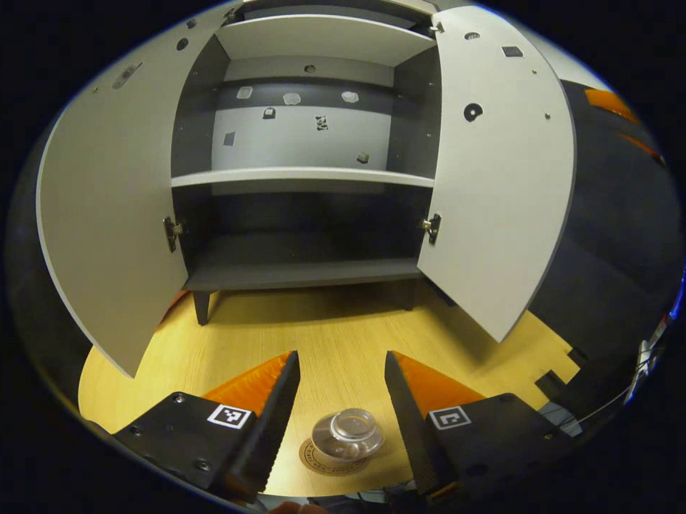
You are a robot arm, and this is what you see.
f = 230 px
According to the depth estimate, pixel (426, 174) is 391 millimeters from the camera.
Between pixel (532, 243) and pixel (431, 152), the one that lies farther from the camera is pixel (431, 152).
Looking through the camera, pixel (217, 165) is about 484 millimeters away.
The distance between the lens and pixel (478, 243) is 262 millimeters.
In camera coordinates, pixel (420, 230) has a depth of 392 millimeters.
